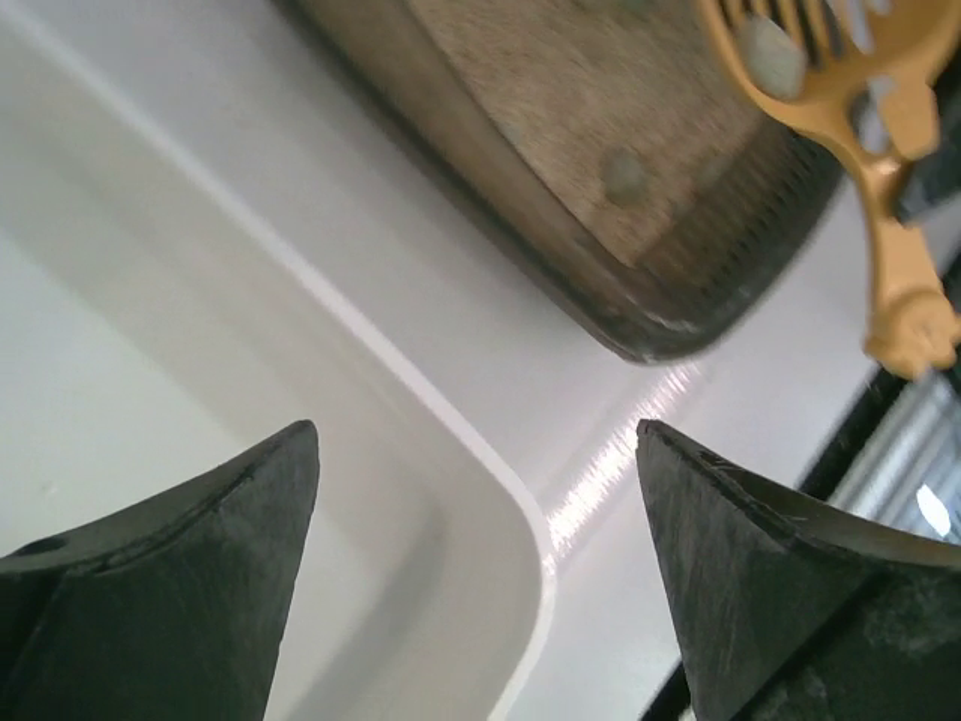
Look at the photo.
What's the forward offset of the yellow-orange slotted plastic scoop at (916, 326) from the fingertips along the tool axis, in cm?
~10.0 cm
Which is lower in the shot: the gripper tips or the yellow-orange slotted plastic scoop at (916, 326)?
the gripper tips
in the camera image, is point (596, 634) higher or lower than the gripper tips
lower
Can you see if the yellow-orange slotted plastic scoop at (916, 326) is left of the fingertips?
no
